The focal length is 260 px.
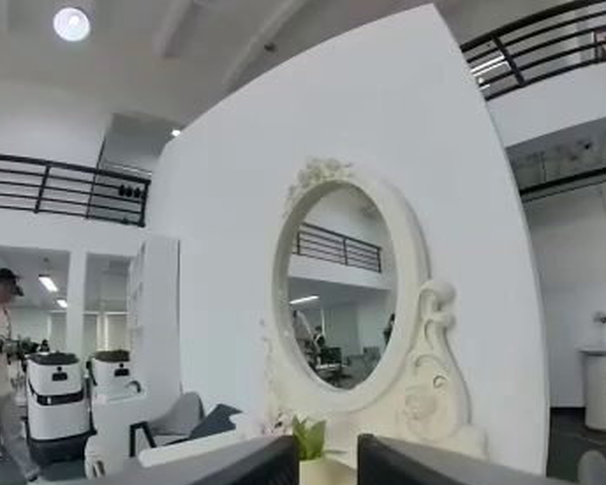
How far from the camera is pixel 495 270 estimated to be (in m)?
0.426

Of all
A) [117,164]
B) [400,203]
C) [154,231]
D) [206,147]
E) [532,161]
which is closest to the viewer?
[400,203]

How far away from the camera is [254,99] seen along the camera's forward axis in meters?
1.424

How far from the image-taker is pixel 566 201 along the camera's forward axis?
2.140 m

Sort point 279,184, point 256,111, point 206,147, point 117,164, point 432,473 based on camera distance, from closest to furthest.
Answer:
point 432,473
point 279,184
point 256,111
point 206,147
point 117,164

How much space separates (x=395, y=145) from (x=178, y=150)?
2.621 metres

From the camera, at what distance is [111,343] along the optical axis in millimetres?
3638

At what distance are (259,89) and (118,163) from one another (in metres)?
4.422

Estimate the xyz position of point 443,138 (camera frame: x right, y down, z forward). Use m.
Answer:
(0.310, -0.249, 0.567)

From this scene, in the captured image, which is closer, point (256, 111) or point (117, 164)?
point (256, 111)

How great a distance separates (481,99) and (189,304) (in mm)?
1728

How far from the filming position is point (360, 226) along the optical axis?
694 mm

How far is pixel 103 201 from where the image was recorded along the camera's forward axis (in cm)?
361.9

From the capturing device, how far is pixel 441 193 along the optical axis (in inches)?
21.34

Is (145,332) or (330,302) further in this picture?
(145,332)

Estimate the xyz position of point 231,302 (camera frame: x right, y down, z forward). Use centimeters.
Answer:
(-32.0, 25.7, 114.9)

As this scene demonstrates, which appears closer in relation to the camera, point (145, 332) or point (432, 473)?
point (432, 473)

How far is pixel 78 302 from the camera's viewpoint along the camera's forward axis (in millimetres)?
2784

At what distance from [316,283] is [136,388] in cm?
181.7

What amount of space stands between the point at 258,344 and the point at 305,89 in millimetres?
1006

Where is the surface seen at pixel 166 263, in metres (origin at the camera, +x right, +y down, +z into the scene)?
(-1.004, 0.123, 1.879)

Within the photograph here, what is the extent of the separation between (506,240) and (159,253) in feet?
6.689

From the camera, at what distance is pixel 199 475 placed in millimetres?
59
